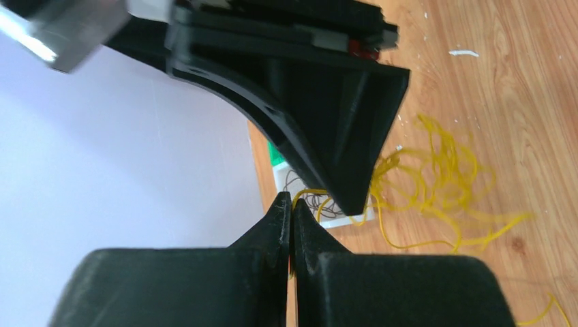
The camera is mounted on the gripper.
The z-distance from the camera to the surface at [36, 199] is 573 millimeters.
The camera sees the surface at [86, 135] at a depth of 639 millimeters.
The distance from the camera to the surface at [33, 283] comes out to 542 millimeters.
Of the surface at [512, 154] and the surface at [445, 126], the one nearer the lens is the surface at [512, 154].
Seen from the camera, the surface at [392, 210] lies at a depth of 422 millimeters.
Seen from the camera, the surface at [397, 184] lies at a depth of 413 millimeters.
